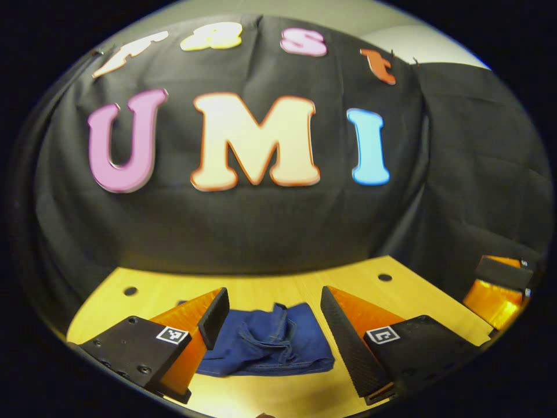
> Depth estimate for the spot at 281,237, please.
51.6 centimeters
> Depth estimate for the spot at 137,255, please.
45.7 centimeters
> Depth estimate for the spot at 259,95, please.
40.1 centimeters
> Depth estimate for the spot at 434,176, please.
61.7 centimeters
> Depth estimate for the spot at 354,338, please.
5.9 centimeters
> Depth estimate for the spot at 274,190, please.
46.6 centimeters
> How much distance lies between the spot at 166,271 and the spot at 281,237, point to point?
40.0 centimeters
